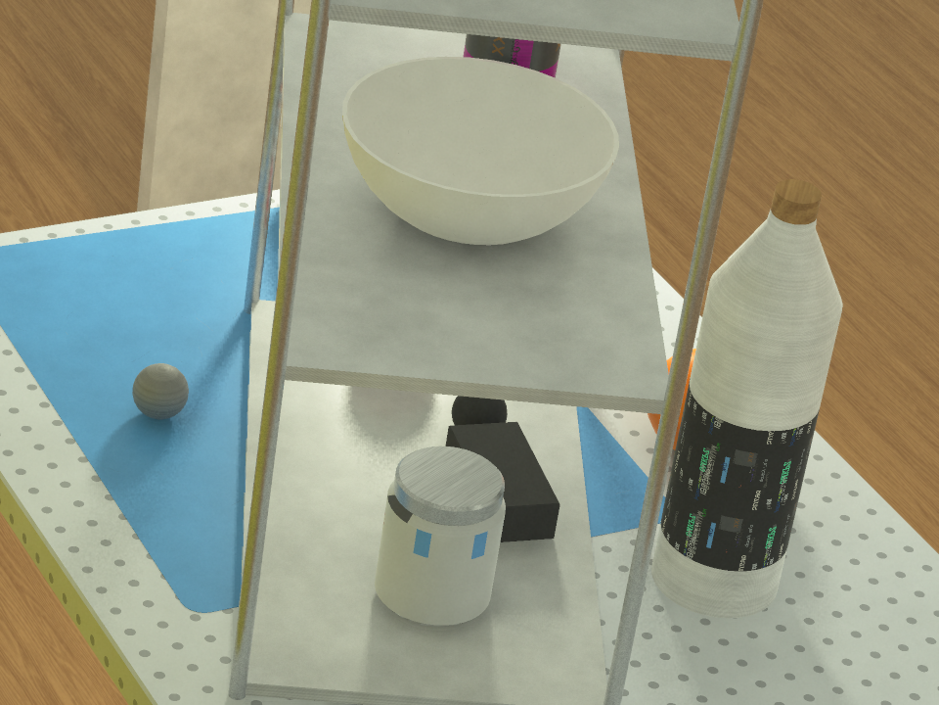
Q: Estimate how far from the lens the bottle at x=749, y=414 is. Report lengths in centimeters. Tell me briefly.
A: Looks like 216 cm.
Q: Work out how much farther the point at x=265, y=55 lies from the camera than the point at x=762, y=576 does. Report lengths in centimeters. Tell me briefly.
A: Approximately 168 cm.
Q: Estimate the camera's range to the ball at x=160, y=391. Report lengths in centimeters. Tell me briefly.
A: Looks like 233 cm.
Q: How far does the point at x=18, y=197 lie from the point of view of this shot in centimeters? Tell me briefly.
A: About 419 cm.
